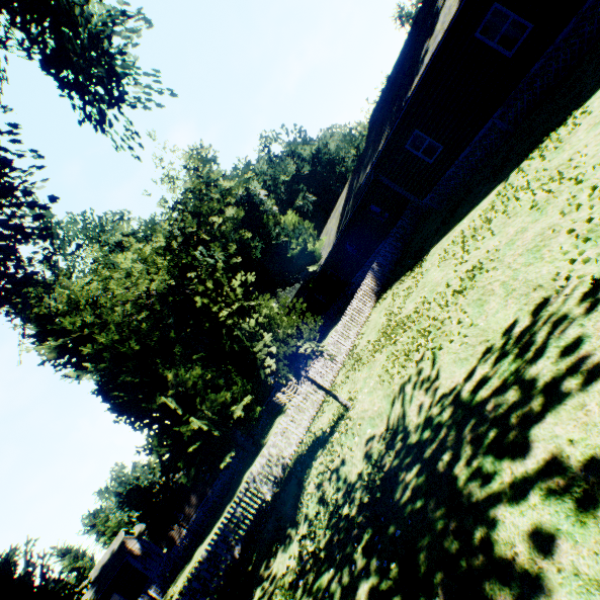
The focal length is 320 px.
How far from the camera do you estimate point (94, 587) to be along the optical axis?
30413 mm

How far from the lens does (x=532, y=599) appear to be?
2.78 m

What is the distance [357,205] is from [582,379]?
77.9 ft

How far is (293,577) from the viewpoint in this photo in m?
7.84

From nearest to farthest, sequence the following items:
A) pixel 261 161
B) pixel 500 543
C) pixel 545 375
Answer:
pixel 500 543 → pixel 545 375 → pixel 261 161

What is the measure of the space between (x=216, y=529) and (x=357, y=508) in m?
20.2

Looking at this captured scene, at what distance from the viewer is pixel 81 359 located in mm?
26958

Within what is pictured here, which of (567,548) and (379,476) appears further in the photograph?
(379,476)

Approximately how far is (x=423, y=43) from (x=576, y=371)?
15.5m

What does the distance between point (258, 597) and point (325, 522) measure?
3610mm

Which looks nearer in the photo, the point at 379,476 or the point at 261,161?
the point at 379,476

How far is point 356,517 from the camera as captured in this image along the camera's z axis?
6.63 meters

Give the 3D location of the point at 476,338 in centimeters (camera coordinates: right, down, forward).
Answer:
(361, 78, 660)

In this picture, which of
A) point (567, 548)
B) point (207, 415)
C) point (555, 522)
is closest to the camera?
point (567, 548)

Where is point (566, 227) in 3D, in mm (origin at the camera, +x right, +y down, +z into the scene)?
(4703, -1294, 5649)

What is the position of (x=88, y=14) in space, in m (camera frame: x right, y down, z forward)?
(-7.19, -9.71, 11.05)

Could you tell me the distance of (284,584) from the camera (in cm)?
806

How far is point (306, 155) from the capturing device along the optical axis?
42.6 meters

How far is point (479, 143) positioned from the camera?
14602 mm

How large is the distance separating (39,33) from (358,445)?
18.3 m

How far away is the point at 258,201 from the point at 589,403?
34.5 meters

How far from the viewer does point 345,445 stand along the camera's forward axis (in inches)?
376

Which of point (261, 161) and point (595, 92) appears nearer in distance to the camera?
point (595, 92)
